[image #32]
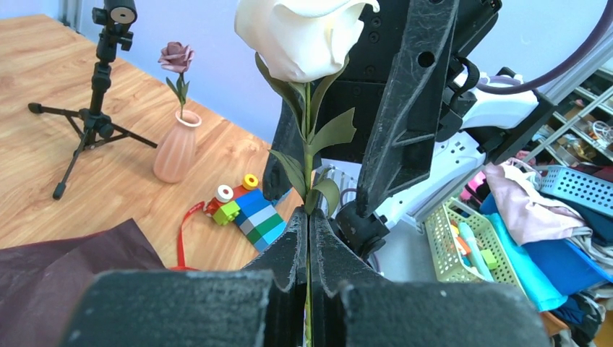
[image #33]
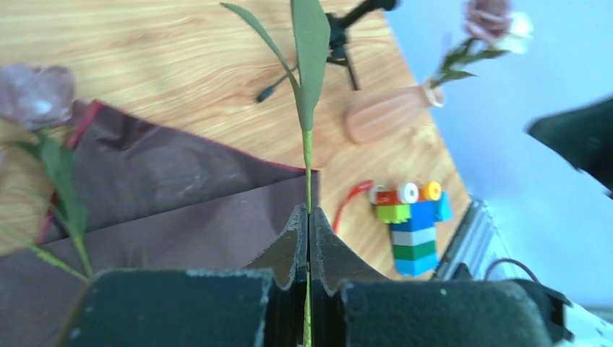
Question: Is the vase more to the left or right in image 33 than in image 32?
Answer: Right.

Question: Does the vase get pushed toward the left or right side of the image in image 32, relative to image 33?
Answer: Left.

